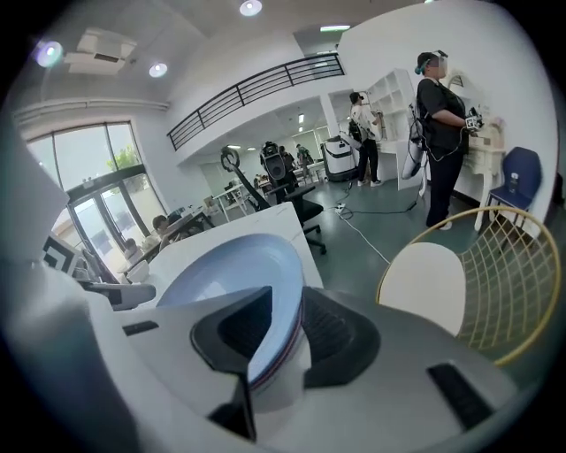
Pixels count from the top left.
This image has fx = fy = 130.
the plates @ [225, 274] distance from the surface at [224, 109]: 16 feet.
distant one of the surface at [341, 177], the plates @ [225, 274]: The surface at [341, 177].
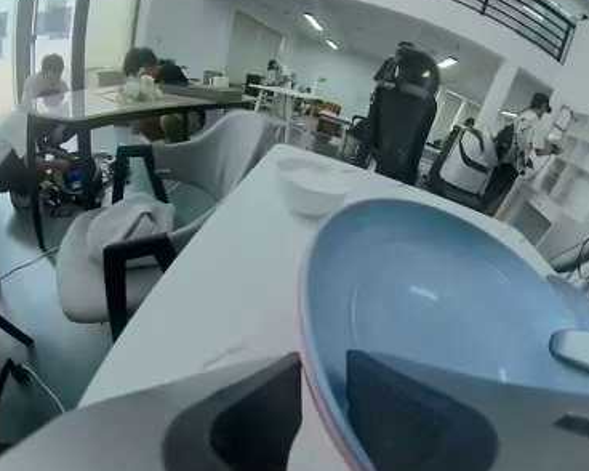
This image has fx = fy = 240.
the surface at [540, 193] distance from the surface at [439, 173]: 5 feet.
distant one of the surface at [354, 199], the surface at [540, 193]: The surface at [540, 193].
